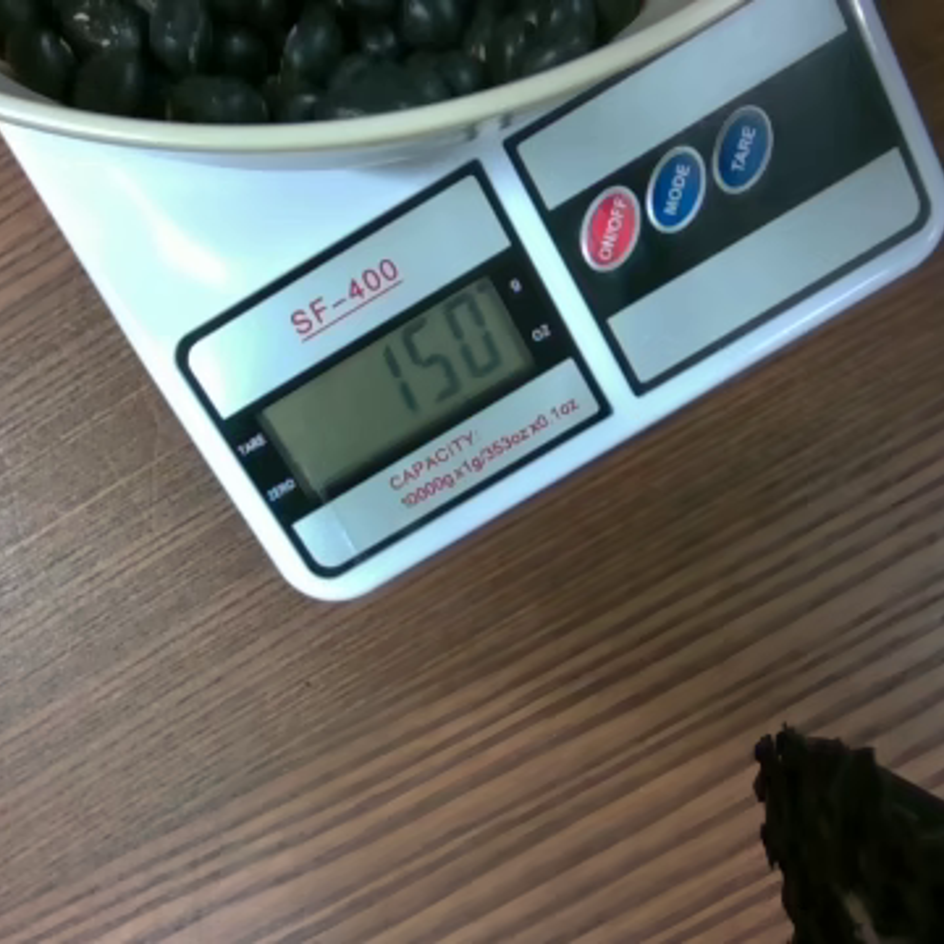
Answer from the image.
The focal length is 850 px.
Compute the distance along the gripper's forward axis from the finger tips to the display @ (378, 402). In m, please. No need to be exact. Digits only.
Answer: 0.08
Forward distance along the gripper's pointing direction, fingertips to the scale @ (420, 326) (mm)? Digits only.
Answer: 88
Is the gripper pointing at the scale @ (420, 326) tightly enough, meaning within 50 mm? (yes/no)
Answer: Yes.
